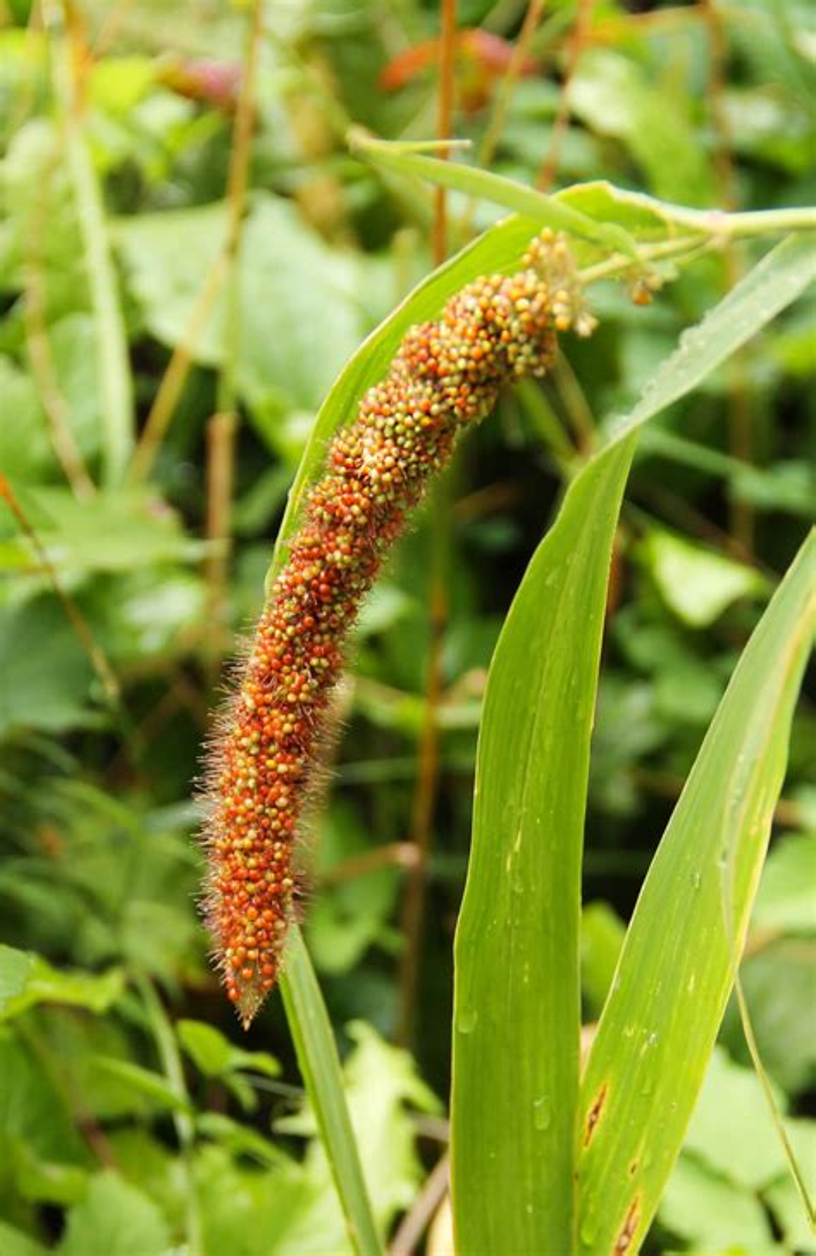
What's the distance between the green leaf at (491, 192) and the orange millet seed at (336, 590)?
About 7.9 centimeters
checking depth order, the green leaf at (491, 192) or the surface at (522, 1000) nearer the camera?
The green leaf at (491, 192)
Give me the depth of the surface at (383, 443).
About 39.5 centimeters
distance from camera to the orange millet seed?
About 40.1 centimeters
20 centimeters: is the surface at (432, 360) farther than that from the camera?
Yes
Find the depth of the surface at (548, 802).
About 43.0 centimeters
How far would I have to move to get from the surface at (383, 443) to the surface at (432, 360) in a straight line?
About 1.8 centimeters
